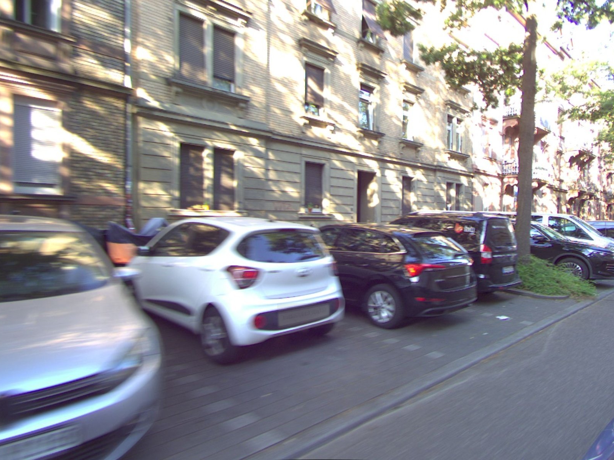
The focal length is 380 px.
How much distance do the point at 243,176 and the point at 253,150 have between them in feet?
2.93

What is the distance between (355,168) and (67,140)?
32.4 ft

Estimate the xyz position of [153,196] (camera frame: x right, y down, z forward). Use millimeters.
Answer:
(-4001, -837, 10111)

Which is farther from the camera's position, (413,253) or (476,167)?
(476,167)

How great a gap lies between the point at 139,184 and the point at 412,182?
41.0 feet

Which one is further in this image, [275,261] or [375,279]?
[375,279]

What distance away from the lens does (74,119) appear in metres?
8.95

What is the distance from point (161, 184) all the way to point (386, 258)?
277 inches

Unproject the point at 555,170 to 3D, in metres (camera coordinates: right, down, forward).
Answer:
(20.76, -4.81, 30.91)

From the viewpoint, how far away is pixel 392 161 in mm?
16812

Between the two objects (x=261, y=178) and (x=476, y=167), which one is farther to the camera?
(x=476, y=167)

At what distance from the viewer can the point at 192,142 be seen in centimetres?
1083

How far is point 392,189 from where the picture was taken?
1687cm

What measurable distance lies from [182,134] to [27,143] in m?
3.44

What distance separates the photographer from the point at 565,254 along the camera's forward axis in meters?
9.92

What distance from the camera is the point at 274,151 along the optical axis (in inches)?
500

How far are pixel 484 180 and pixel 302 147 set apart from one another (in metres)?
13.9

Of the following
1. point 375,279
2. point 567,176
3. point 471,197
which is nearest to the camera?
point 375,279

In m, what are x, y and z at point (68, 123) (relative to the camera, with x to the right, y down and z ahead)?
(-5.38, -2.32, 8.81)

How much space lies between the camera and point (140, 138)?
9.87 metres

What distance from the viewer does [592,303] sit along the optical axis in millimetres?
7510

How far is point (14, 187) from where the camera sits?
27.8ft

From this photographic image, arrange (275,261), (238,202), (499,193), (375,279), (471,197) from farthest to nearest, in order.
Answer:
(499,193) > (471,197) > (238,202) > (375,279) > (275,261)
